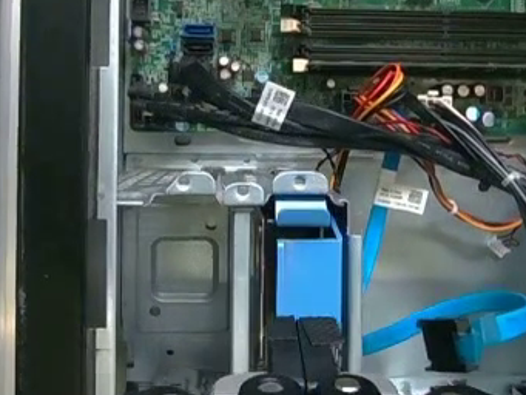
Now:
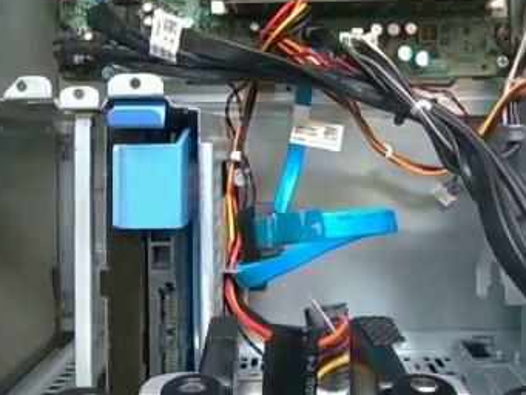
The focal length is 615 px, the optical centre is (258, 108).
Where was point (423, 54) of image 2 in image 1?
[489, 115]
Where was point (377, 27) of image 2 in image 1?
[448, 88]
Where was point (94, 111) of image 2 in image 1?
[255, 207]
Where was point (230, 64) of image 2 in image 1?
[331, 133]
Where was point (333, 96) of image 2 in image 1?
[420, 162]
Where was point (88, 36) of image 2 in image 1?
[164, 88]
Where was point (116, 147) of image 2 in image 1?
[280, 242]
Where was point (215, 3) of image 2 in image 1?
[297, 61]
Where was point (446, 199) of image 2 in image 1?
[501, 251]
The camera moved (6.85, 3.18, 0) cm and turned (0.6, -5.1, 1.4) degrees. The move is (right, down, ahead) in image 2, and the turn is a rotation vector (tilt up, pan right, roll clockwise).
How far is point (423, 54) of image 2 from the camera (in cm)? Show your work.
Match in image 1: (489, 115)
Lens distortion: small
Corrected for the turn = (489, 115) rotated by (-0.6, 5.1, -1.4) degrees = (554, 115)
Disparity in x = 554 - 423 = 131 px
Pixels from centre = 554 - 258 = 296 px
Depth = (focal length · move right - pixels from centre · move ahead) / disparity = (615 · 6.85 - 296 · 0) / 131 = (4212.75 - 0) / 131 = 4212.75 / 131 = 32.2 cm
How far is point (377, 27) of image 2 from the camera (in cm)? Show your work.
Match in image 1: (448, 88)
Lens distortion: small
Corrected for the turn = (448, 88) rotated by (-0.6, 5.1, -1.4) degrees = (509, 88)
Disparity in x = 509 - 377 = 132 px
Pixels from centre = 509 - 258 = 251 px
Depth = (focal length · move right - pixels from centre · move ahead) / disparity = (615 · 6.85 - 251 · 0) / 132 = (4212.75 - 0) / 132 = 4212.75 / 132 = 31.9 cm
